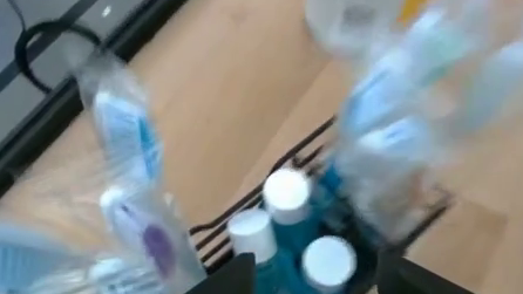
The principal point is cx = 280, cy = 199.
In centimeters, what are the coordinates of the small blue bottle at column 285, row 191 in a camera-aligned frame (x right, y down, z forward) whose origin is the gripper's fingertip point?
Answer: (-0.7, -2.3, 7.3)
